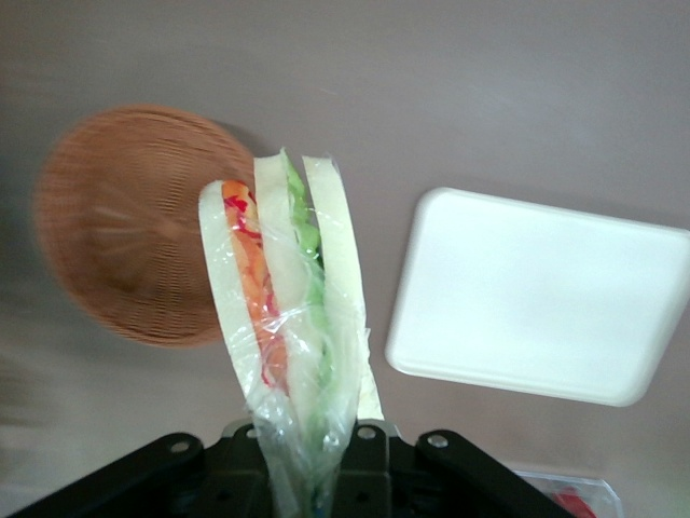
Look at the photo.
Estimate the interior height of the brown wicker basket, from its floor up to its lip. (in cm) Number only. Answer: 4.2
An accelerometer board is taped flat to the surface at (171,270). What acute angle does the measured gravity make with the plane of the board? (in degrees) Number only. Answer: 87
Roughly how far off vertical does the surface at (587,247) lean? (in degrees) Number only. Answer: 90
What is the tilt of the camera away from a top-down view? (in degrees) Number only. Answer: 17
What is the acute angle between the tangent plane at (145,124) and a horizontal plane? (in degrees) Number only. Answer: 45
